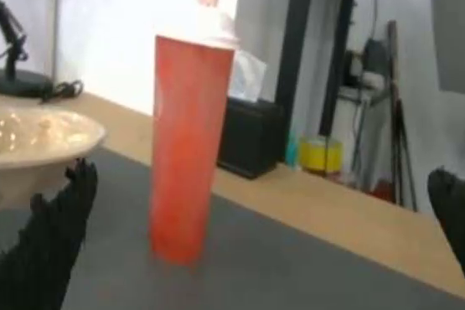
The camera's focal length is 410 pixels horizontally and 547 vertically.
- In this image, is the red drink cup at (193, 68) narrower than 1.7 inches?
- nope
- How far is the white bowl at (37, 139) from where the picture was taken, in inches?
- The camera is 20 inches from the white bowl at (37, 139).
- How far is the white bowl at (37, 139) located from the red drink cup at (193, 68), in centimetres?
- That's roughly 27 centimetres.
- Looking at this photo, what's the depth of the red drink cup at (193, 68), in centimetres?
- 36 centimetres, roughly.
